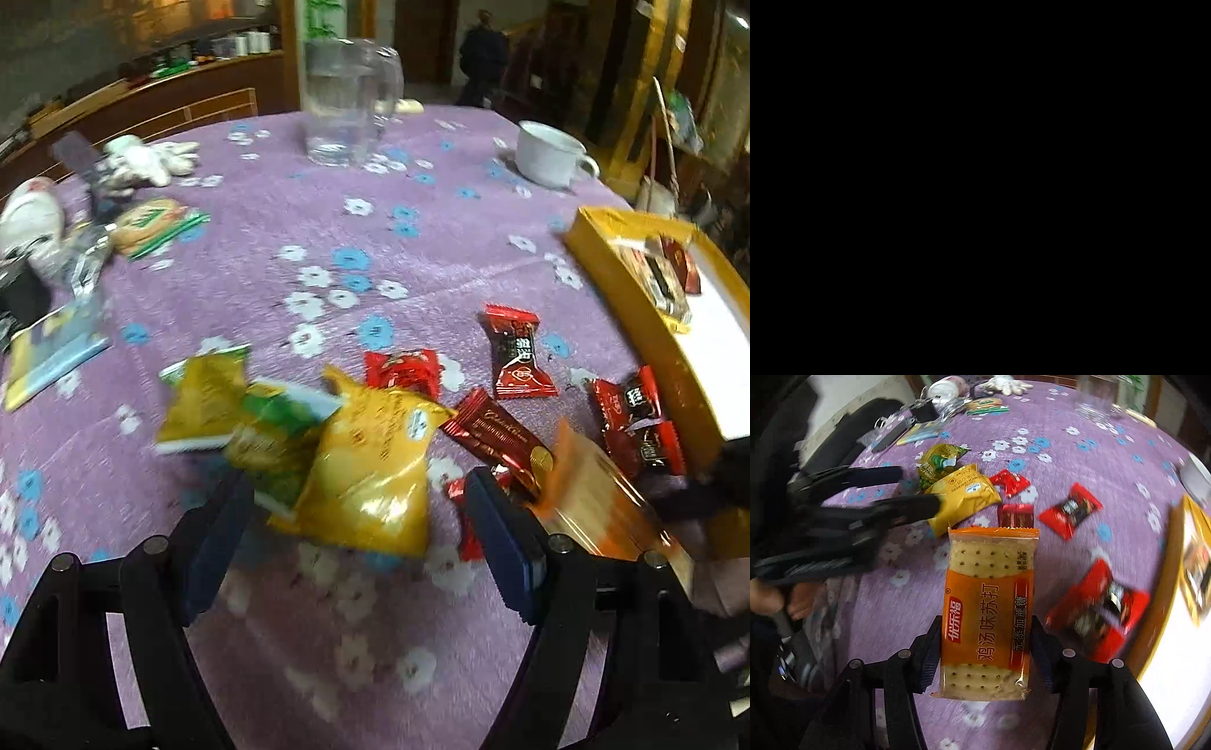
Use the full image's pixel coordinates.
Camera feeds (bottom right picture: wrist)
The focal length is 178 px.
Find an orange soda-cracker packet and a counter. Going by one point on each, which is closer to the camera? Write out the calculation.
Orange soda-cracker packet: at (989, 614), depth ≈ 10.4 cm
Counter: at (1081, 470), depth ≈ 16.9 cm
Comparison: 10.4 < 16.9
Closer: orange soda-cracker packet
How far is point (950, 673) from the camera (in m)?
0.096
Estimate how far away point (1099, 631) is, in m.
0.109
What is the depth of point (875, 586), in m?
0.171
